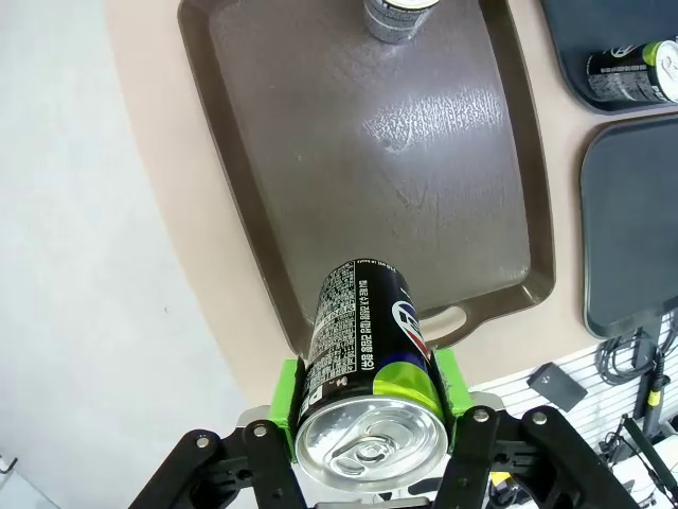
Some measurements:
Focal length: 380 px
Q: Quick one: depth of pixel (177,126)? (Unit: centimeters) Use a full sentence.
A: Pixel (177,126) appears at a camera distance of 33.3 centimetres.
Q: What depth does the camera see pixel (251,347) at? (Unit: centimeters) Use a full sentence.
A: From the viewpoint of this photo, pixel (251,347) is 42.3 centimetres away.
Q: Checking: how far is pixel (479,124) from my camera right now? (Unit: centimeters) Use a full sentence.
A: The camera sees pixel (479,124) at a depth of 32.5 centimetres.
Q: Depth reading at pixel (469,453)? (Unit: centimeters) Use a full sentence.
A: Along the camera's viewing axis, pixel (469,453) is 9.0 centimetres out.
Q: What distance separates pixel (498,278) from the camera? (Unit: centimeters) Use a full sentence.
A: Pixel (498,278) appears at a camera distance of 38.1 centimetres.
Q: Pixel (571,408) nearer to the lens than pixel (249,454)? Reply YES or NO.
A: NO.
